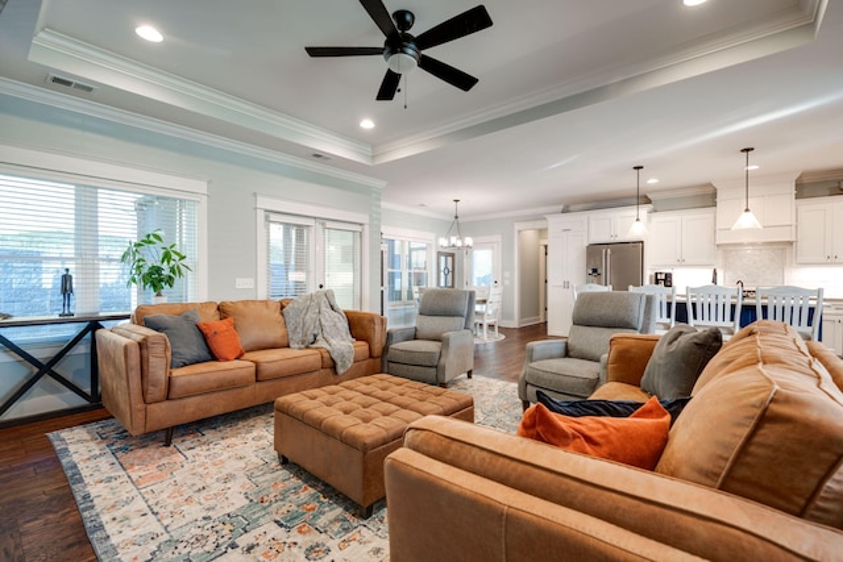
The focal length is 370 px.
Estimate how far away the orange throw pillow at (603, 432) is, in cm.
88.9
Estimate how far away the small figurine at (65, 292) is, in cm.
306.2
